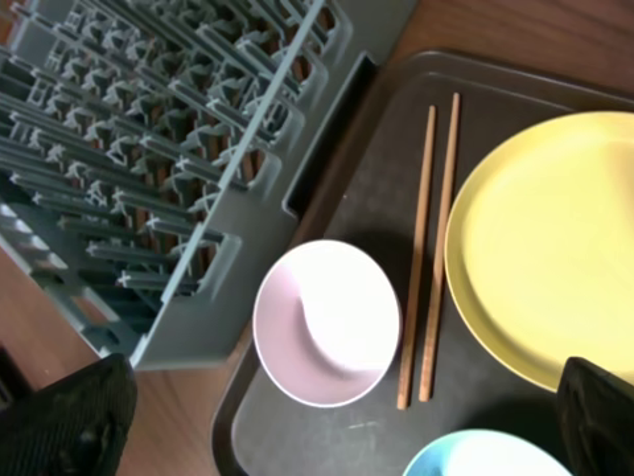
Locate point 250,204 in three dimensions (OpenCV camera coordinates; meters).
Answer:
(-0.052, -0.026, 0.341)

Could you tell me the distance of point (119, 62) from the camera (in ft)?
1.712

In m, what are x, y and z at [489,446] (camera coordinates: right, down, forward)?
(0.115, 0.139, 0.279)

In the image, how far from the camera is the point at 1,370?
55.5 centimetres

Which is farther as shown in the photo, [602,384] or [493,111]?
[493,111]

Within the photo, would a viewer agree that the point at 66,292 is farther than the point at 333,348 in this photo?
Yes

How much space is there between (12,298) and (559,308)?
2.116 ft

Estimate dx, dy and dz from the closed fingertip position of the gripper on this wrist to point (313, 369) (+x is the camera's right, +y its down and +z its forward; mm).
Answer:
(-7, 71, 251)

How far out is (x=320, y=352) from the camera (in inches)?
14.08

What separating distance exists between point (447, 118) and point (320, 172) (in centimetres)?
11.8

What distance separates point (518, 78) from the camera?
320 mm

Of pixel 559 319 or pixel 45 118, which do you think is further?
pixel 45 118

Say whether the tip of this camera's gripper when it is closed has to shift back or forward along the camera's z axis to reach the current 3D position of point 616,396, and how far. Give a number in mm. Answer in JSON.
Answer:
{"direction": "back", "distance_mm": 22}

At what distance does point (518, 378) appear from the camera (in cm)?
28.7

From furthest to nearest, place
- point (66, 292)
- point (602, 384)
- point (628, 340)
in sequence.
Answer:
point (66, 292) → point (628, 340) → point (602, 384)

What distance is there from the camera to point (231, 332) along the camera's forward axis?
39.6 centimetres

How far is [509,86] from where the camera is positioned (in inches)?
12.69

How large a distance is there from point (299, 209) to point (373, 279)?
10.1 centimetres

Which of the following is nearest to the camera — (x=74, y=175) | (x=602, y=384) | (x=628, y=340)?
(x=602, y=384)

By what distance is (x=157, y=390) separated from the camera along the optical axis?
0.442m

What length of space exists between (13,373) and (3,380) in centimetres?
1.5

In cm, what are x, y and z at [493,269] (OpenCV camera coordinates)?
(12.9, 2.3, 30.6)

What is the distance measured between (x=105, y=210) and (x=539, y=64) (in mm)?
455

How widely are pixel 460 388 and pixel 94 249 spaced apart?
1.053 feet

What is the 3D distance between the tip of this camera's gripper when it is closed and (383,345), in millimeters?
236

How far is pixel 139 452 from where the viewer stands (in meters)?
0.442

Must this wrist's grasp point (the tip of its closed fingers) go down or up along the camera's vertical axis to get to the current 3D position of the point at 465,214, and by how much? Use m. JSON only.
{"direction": "up", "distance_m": 0.052}
